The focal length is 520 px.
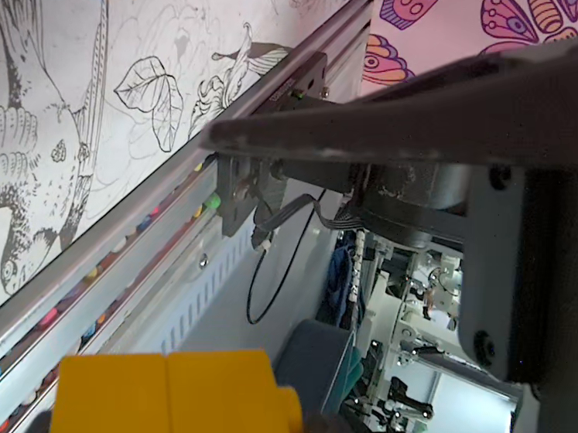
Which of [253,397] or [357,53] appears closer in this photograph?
[253,397]

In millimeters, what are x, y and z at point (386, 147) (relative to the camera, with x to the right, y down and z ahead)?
(15, -11, 90)

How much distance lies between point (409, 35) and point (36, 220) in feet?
1.68

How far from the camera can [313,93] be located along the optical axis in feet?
1.48

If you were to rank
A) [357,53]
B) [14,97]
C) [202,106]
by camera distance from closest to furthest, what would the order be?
[14,97], [202,106], [357,53]

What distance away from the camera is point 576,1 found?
53.9 centimetres

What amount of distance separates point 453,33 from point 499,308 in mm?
523

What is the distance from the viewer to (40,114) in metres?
0.17

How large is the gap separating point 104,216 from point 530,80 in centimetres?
19.9

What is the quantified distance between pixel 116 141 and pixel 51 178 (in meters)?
0.04

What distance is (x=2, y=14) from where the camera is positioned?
0.478 ft

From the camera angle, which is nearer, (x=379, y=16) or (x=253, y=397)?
(x=253, y=397)

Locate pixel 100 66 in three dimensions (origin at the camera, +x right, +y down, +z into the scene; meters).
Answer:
(-0.077, -0.057, 0.196)

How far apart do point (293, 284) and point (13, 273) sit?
16.87 inches

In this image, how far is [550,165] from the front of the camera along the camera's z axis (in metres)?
0.09

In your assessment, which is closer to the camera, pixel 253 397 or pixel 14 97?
pixel 253 397

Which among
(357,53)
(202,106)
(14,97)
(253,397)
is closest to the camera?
(253,397)

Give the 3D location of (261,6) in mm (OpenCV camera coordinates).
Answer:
(-19, -128, 328)

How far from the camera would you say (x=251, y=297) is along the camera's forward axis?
1.536ft

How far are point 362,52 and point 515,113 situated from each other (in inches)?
21.25

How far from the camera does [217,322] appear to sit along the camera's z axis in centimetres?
39.9

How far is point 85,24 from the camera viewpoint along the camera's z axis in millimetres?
182

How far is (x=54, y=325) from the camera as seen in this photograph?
219 millimetres
